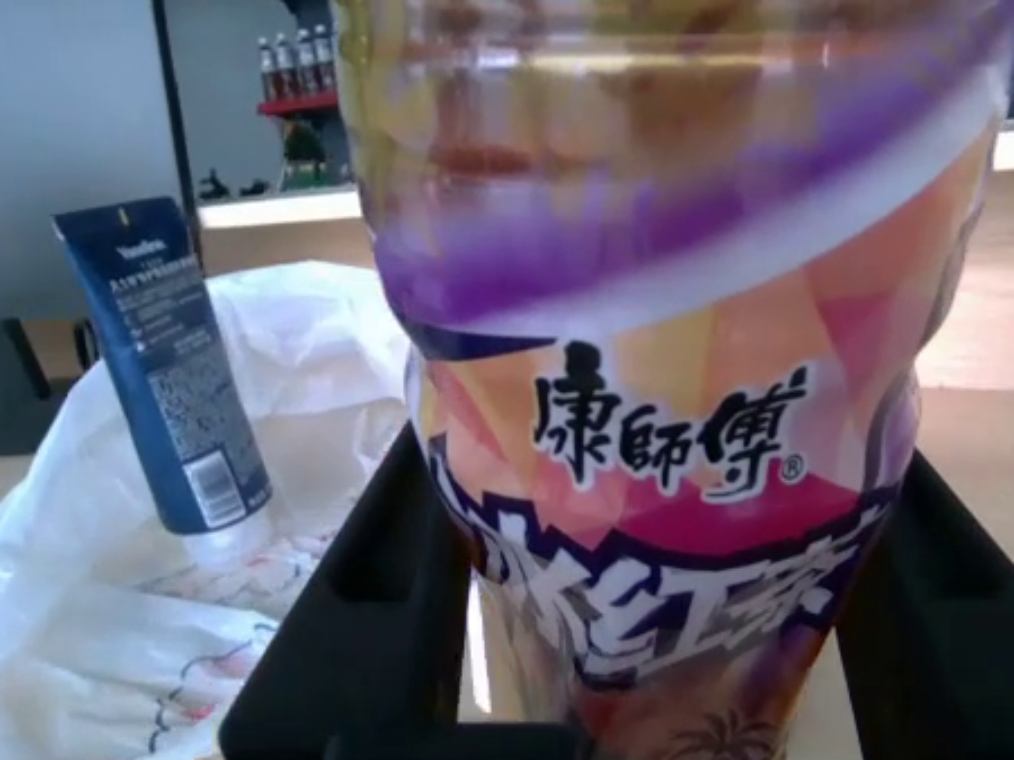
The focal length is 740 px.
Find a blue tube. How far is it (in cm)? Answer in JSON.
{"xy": [127, 240], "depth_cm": 35.6}
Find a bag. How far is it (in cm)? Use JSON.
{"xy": [66, 646], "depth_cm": 32.7}
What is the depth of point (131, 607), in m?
0.36
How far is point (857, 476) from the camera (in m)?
0.08
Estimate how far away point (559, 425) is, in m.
0.07
